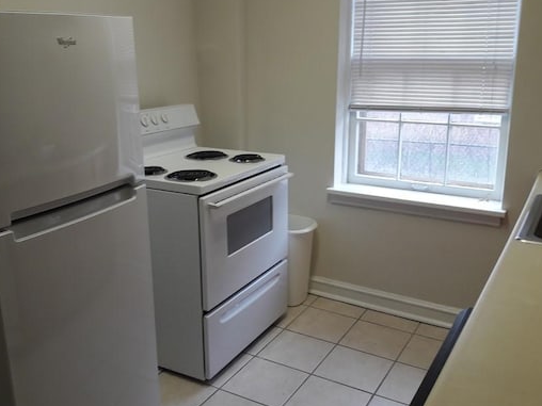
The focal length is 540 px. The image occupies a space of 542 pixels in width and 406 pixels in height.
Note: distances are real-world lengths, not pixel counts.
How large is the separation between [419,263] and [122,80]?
6.33 ft

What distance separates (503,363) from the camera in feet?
3.25

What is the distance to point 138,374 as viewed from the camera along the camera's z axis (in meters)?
1.92

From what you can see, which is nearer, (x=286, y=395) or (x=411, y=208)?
(x=286, y=395)

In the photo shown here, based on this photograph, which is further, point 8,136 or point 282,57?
point 282,57

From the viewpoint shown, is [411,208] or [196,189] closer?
[196,189]

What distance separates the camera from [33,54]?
1.39 metres

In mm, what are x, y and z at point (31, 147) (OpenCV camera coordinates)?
(-634, -147, 1406)

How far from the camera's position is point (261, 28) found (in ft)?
10.0

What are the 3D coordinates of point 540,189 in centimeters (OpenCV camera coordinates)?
(108, -6, 216)

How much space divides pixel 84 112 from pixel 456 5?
1.92 meters

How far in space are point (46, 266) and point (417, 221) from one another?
6.46ft

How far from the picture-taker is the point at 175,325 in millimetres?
2401

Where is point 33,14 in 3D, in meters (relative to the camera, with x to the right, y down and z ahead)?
(-0.61, -0.49, 1.37)

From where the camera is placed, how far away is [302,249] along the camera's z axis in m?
3.03

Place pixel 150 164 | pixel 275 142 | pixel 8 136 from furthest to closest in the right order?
1. pixel 275 142
2. pixel 150 164
3. pixel 8 136

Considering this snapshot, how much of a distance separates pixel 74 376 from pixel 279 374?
3.61 ft

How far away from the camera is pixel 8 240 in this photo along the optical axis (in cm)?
139

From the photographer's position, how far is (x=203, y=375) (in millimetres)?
2396

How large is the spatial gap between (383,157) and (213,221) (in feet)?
4.02

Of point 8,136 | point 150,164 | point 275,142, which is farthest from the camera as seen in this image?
point 275,142

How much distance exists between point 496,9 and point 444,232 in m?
1.13

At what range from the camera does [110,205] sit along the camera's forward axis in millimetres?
1722
